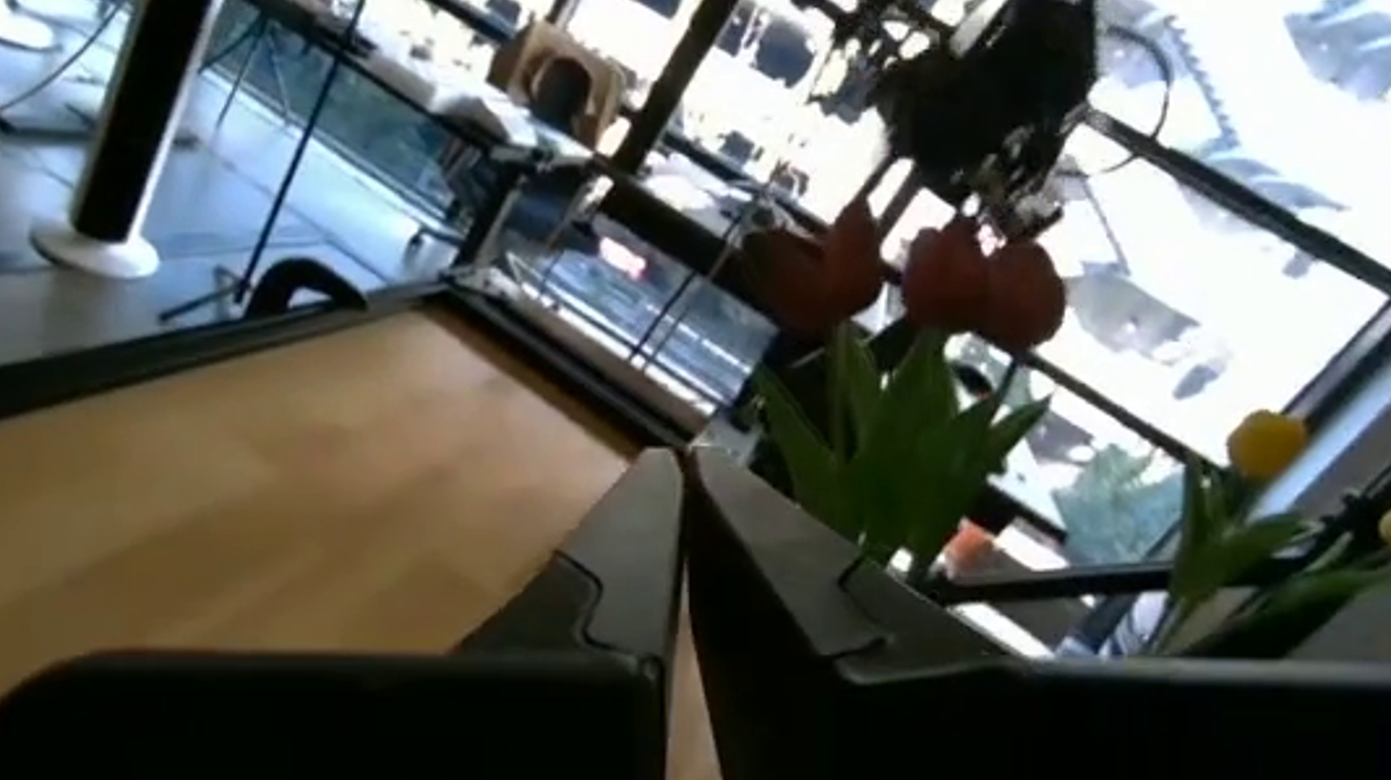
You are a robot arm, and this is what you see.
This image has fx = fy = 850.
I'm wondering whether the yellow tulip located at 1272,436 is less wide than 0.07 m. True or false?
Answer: True.
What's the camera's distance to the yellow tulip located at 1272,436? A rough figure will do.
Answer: That's 56 cm.
